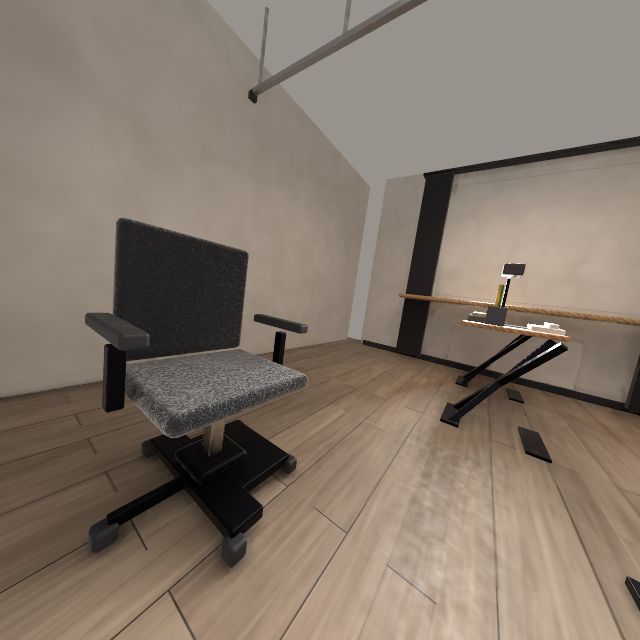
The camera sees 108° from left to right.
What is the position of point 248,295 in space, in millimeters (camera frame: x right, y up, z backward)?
(-749, 257, -2446)

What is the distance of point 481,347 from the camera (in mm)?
3134

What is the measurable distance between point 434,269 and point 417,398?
6.893ft

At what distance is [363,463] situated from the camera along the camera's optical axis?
115.4 cm

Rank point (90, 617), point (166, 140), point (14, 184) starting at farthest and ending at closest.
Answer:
point (166, 140) → point (14, 184) → point (90, 617)

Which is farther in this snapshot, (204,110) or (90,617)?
(204,110)

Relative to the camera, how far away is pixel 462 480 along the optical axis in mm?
1131

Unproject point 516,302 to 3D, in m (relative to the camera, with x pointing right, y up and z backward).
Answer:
(2.510, 0.224, -2.983)

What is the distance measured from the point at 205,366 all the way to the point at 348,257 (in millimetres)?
3430

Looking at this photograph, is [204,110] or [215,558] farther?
[204,110]

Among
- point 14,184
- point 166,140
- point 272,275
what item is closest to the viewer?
point 14,184

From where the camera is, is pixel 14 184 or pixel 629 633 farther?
pixel 14 184

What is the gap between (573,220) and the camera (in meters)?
2.68

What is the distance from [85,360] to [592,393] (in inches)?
186.45

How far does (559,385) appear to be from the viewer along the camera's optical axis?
271.1 cm

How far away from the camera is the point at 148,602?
0.57m

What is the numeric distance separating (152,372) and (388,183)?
4326mm

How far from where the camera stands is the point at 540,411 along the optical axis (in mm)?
2160

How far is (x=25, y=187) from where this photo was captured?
1206 millimetres

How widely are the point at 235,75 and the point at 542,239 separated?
3680 mm

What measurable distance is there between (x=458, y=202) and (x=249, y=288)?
10.364ft

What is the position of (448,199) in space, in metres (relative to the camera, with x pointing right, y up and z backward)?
(1.804, 1.692, -3.278)

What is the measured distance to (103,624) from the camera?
0.53 meters
